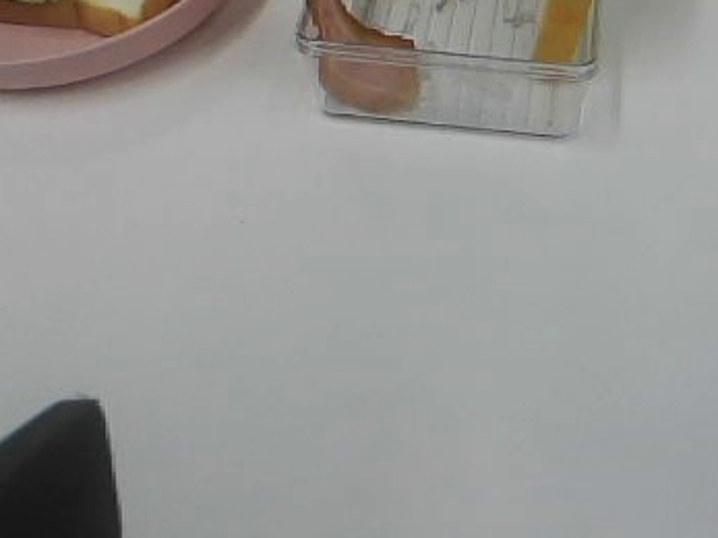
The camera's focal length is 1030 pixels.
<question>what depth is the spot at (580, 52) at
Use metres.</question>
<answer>approximately 0.458 metres</answer>
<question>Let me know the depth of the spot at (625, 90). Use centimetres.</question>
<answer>approximately 48.3 centimetres</answer>
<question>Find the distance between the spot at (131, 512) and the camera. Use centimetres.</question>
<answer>approximately 38.1 centimetres</answer>
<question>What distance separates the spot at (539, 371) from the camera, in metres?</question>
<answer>approximately 0.400 metres</answer>
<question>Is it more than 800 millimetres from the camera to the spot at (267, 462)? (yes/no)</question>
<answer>no</answer>
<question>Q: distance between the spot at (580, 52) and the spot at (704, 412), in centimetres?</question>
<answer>approximately 17.1 centimetres</answer>
